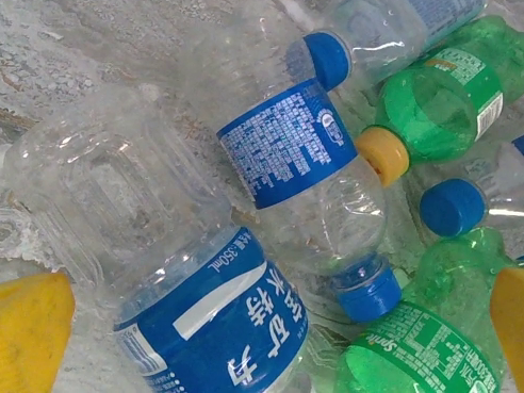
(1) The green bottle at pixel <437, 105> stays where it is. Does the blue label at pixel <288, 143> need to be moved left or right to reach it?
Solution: Right
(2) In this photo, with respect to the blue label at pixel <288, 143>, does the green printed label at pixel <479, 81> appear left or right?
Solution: Right
